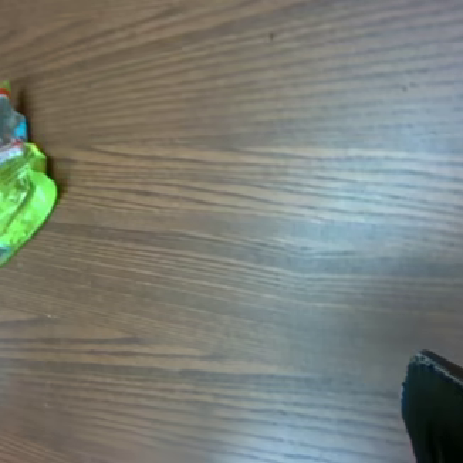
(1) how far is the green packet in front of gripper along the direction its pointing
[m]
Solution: 0.307 meters
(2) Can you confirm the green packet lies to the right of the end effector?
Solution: no
